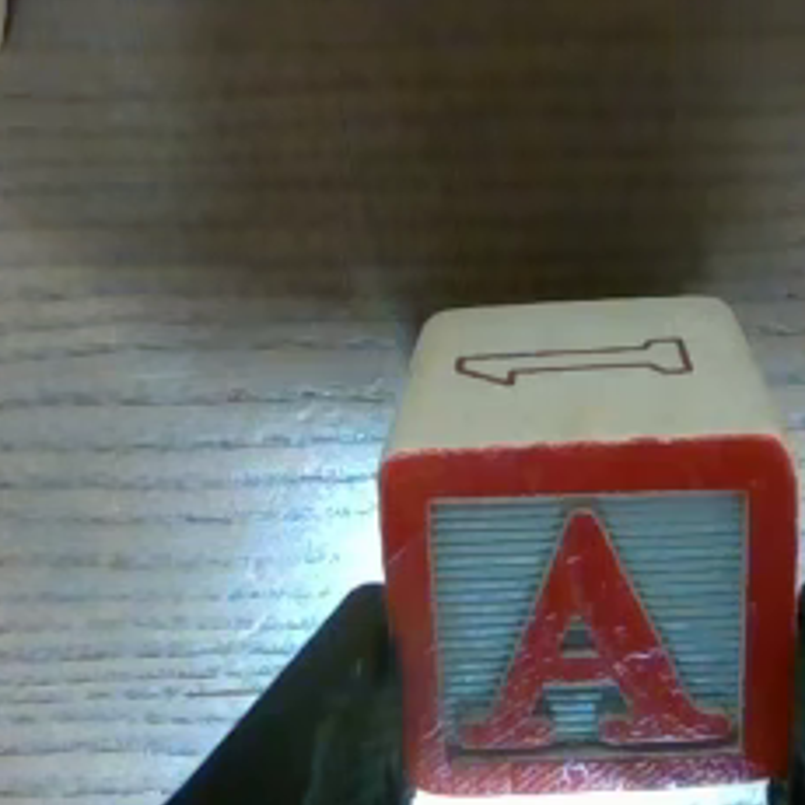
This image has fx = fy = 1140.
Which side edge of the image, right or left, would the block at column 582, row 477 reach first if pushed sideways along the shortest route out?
Right.

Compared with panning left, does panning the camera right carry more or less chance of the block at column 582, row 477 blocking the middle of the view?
More.

